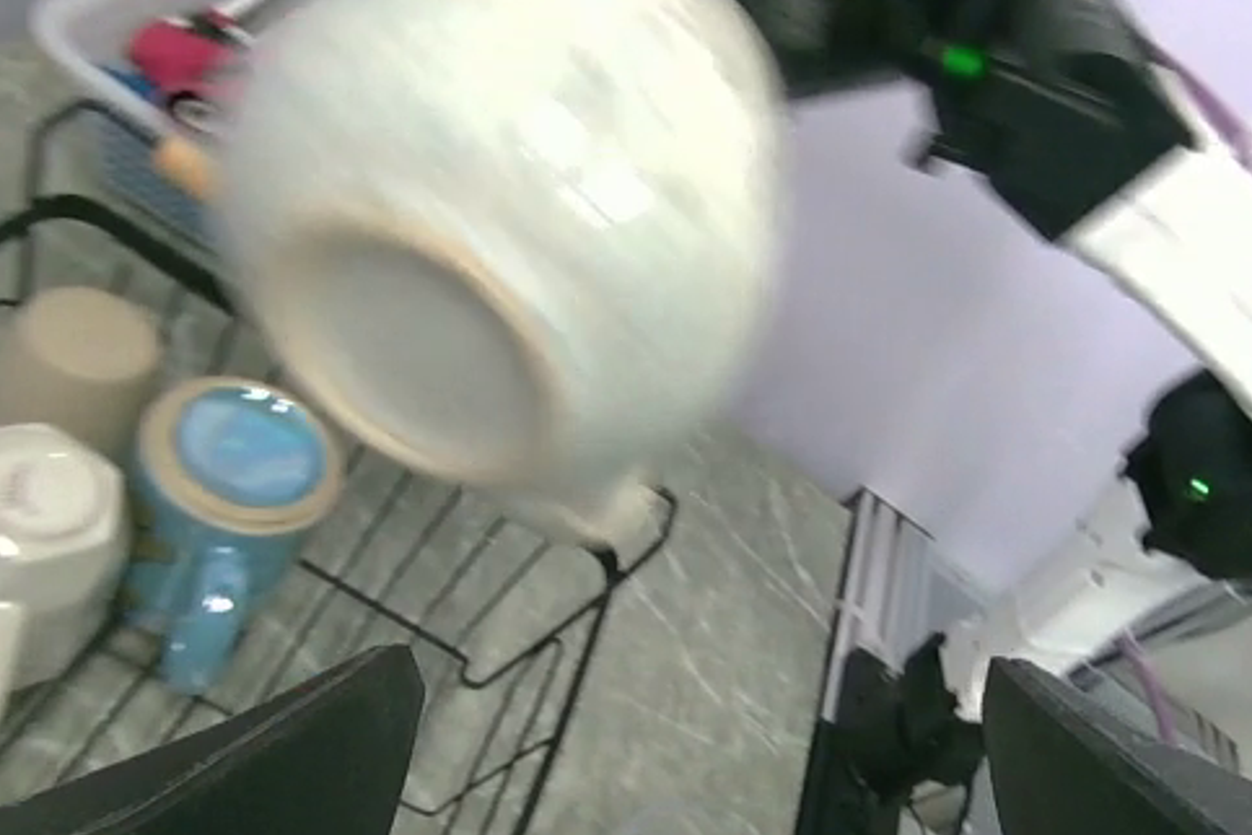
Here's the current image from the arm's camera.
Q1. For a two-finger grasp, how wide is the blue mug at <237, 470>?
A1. approx. 7.6 centimeters

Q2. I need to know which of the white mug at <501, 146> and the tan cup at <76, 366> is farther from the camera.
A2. the tan cup

